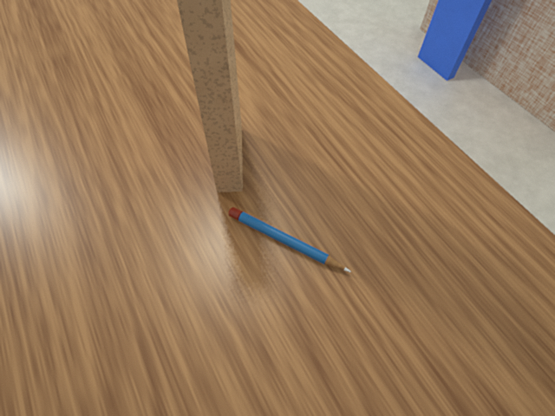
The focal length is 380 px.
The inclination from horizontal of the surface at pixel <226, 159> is 90°.
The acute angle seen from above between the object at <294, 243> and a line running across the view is 30°.
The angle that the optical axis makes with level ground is 57°.
